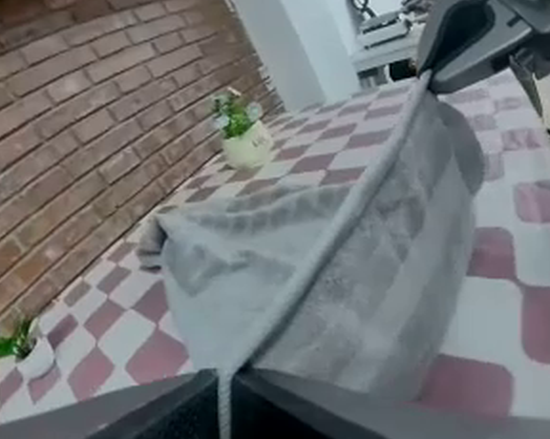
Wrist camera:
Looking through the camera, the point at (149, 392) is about 7.7 cm away.
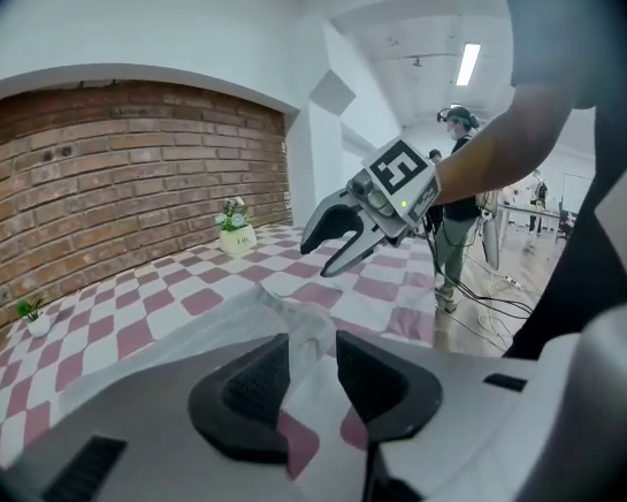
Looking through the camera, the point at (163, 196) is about 50.9 cm away.
